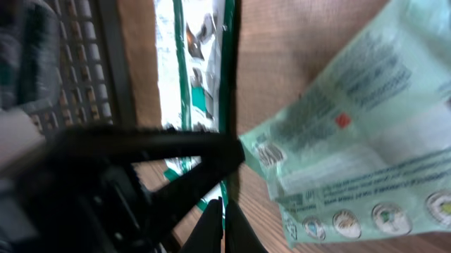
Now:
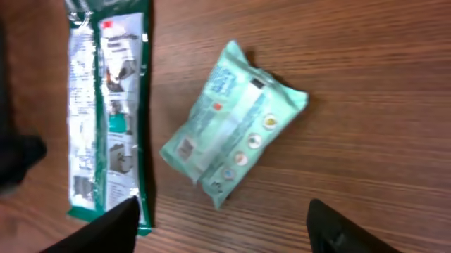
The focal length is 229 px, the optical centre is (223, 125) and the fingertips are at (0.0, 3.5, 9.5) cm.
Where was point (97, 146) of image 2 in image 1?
[182, 119]
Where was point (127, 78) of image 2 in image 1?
[207, 41]
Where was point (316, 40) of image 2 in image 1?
out of view
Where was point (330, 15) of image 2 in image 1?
out of view
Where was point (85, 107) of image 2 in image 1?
[171, 72]
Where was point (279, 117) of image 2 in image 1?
out of view
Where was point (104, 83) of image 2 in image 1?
[185, 46]
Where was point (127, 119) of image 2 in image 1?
[207, 98]
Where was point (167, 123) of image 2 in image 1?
[255, 109]
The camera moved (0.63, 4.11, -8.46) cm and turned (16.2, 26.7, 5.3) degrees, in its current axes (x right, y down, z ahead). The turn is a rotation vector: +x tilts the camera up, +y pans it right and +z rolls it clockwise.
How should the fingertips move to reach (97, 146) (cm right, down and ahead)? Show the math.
In image 1: (182, 119)
Lens distortion: small
Without the rotation = (182, 119) rotated by (-16.2, -26.7, -5.3) degrees = (49, 204)
Parallax in y = 204 − 146 = 58 px
Pixels from centre = 204 − 125 = 79 px
Depth = (focal length × move down − pixels from centre × move ahead) ÷ parallax = (229 × 4.11 − 79 × (-8.46)) ÷ 58 = (941.19 − (-668.34)) ÷ 58 = 1609.53 ÷ 58 = 27.8 cm
Right of the camera = (x − centre x) × depth ÷ focal length = (97 − 223) × 27.8 ÷ 229 = -15.3 cm
Down from the camera = (y − centre y) × depth ÷ focal length = (146 − 125) × 27.8 ÷ 229 = 2.5 cm
Offset = (right, down, depth) − fingertips = (-15.3, 2.5, 27.8) − (0.0, 3.5, 9.5) = (-15.3, -1.0, 18.3) cm
Would the fingertips close on that exact spot? no
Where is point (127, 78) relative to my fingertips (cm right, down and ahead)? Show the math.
In image 1: (207, 41)
Lens distortion: small
Without the rotation = (207, 41) rotated by (-16.2, -26.7, -5.3) degrees = (86, 110)
Parallax in x = 86 − 127 = -41 px
Pixels from centre = 86 − 223 = -137 px
Depth = (focal length × move right − pixels from centre × move ahead) ÷ parallax = (229 × 0.63 − (-137) × (-8.46)) ÷ (-41) = (144.27 − 1159.02) ÷ (-41) = -1014.75 ÷ (-41) = 24.8 cm
Right of the camera = (x − centre x) × depth ÷ focal length = (127 − 223) × 24.8 ÷ 229 = -10.4 cm
Down from the camera = (y − centre y) × depth ÷ focal length = (78 − 125) × 24.8 ÷ 229 = -5.1 cm
Offset = (right, down, depth) − fingertips = (-10.4, -5.1, 24.8) − (0.0, 3.5, 9.5) = (-10.4, -8.6, 15.3) cm
Would the fingertips close on that exact spot? no
